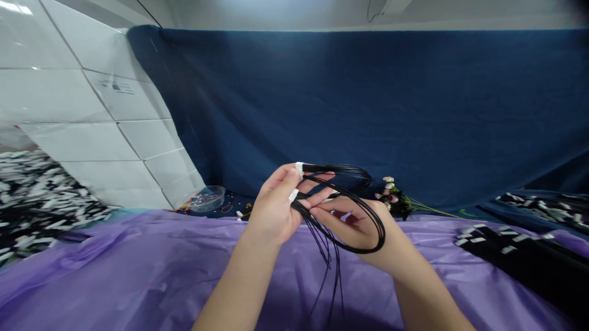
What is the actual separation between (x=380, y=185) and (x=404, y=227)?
0.188 meters

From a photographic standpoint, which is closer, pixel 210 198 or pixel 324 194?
pixel 324 194

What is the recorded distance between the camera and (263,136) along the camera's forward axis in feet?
1.632

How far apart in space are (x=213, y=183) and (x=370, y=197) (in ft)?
2.099

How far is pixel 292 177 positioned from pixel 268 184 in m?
0.039

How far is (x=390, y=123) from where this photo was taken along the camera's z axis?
0.436m

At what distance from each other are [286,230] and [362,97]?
1.503 feet

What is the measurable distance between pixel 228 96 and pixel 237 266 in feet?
1.685

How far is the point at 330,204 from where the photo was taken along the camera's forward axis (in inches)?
7.23

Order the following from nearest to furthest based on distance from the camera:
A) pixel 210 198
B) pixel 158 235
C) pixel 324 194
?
pixel 324 194 → pixel 158 235 → pixel 210 198

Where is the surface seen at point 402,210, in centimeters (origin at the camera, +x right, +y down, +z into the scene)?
(35.0, 21.2, 49.3)

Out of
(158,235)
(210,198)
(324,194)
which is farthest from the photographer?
(210,198)

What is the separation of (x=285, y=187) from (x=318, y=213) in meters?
0.063

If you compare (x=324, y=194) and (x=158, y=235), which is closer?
(x=324, y=194)

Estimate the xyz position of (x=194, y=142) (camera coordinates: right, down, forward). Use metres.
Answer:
(-0.379, -0.102, 0.516)

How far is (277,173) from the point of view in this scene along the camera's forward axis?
191 mm

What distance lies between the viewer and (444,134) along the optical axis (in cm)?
46.6

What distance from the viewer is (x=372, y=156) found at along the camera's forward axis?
49.1cm

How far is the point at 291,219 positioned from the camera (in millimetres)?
181

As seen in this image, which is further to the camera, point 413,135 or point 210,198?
point 210,198

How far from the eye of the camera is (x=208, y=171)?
0.574 m

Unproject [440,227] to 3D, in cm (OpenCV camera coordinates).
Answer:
(42.0, 25.4, 43.1)

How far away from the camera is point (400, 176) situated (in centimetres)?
52.1
